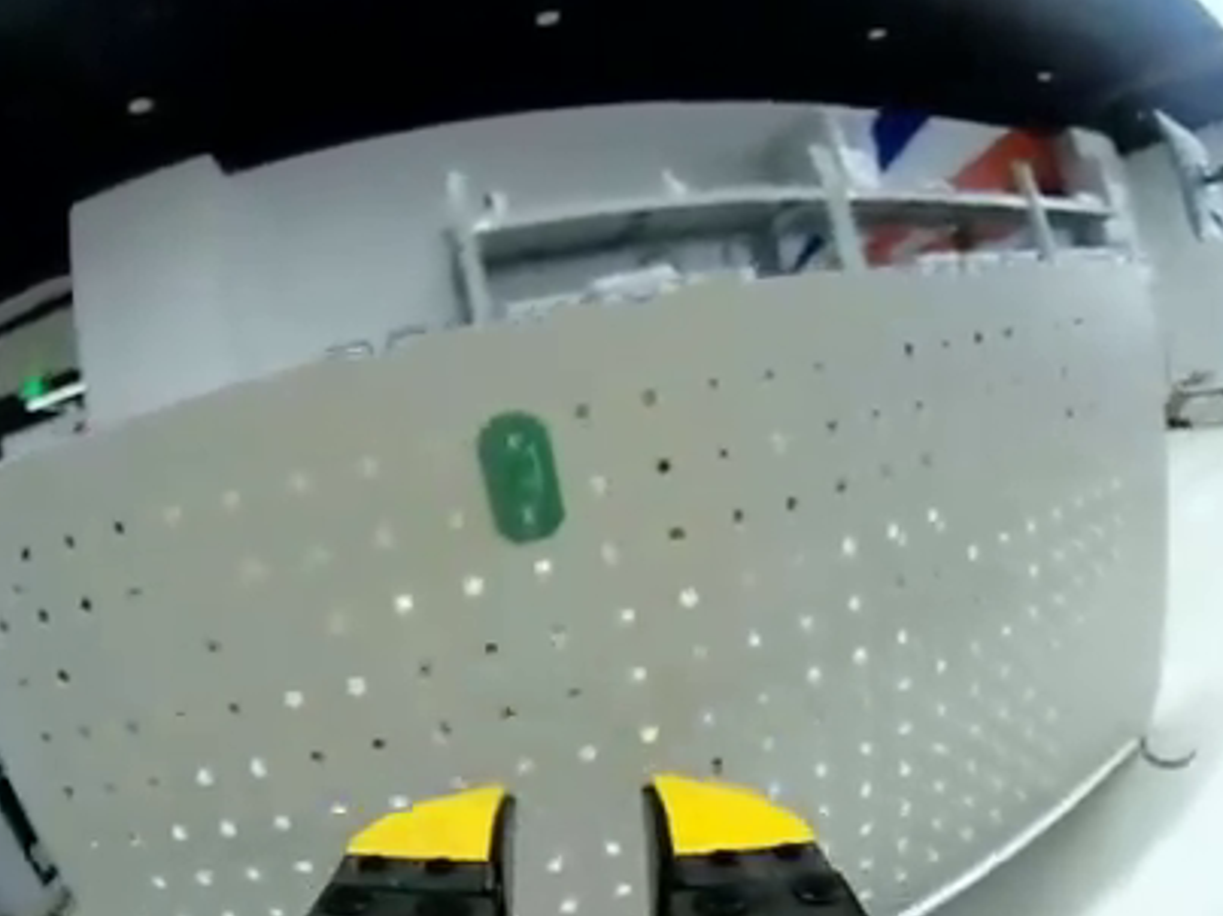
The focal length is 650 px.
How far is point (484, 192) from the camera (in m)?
2.647
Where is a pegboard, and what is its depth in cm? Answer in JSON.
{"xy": [863, 535], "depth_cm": 25.8}
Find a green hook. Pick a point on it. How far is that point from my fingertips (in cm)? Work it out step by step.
Where the fingertips would meet: at (556, 735), depth: about 12.4 cm
Green hook: at (520, 477), depth: about 22.8 cm
Ahead = object depth - fingertip depth = 22.8 - 12.4 = 10.4 cm
Right of the fingertips: about -1.5 cm
Down from the fingertips: about -5.4 cm
Distance = sqrt(ahead^2 + right^2 + down^2) = sqrt(10.4^2 + (-1.5)^2 + (-5.4)^2) = 11.8 cm
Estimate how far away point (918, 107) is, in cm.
298.0
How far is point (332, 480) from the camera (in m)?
0.215
